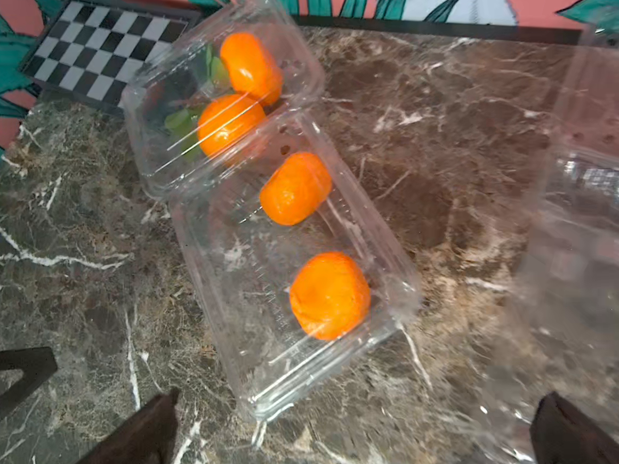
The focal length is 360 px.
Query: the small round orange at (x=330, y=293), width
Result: around 5.3 cm
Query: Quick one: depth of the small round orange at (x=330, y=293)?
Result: around 24.0 cm
